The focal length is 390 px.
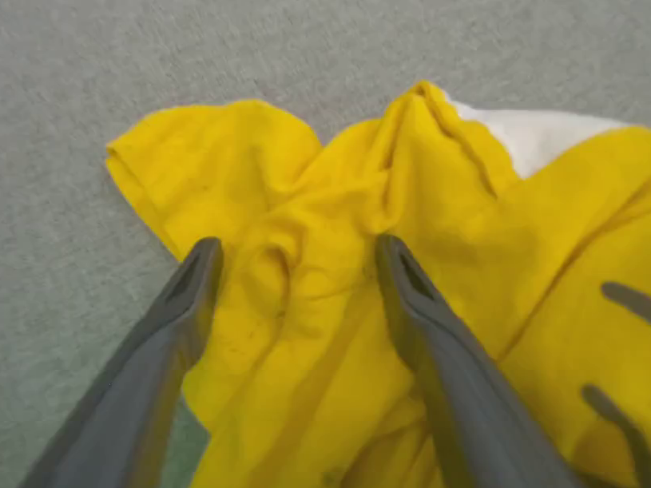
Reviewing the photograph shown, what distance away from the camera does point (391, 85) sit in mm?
139

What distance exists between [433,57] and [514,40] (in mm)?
31

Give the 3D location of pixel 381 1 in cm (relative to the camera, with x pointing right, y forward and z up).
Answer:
(2.1, 14.7, 9.3)

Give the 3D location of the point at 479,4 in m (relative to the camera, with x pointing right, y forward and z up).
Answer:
(0.058, 0.148, 0.091)

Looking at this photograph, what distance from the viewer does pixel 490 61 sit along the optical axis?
14.2 centimetres

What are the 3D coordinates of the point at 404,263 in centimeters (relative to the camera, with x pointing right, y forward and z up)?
(2.0, 10.6, -0.5)

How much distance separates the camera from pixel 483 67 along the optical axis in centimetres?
14.1

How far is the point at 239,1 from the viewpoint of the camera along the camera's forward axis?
0.482 feet

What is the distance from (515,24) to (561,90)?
0.031m

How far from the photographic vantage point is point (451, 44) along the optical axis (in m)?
0.143

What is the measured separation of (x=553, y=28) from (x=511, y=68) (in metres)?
0.027

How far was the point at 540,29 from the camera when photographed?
147mm

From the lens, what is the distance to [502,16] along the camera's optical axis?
0.147 meters

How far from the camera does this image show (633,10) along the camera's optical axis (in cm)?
15.5

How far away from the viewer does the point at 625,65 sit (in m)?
0.147
